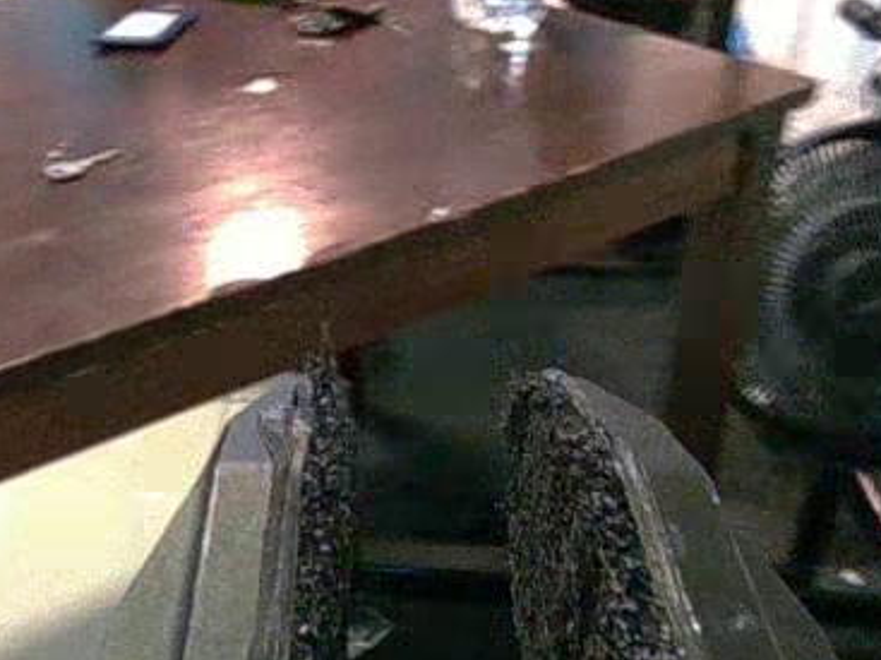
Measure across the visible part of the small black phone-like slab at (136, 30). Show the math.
Real size ≈ 7.7 cm
Edge pixels: (101, 35), (189, 25)
Size in the image = √((189 − 101)² + (35 − 25)²) = 89 px
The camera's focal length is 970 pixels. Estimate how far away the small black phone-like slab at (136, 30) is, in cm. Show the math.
Distance = focal length × real size / size in the image = 970 × 7.7 / 89 = 83.9 cm
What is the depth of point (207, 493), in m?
0.082
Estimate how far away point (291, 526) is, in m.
0.077
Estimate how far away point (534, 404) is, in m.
0.105
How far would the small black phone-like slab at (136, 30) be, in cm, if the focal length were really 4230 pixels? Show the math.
Distance = focal length × real size / size in the image = 4230 × 7.7 / 89 = 366.0 cm
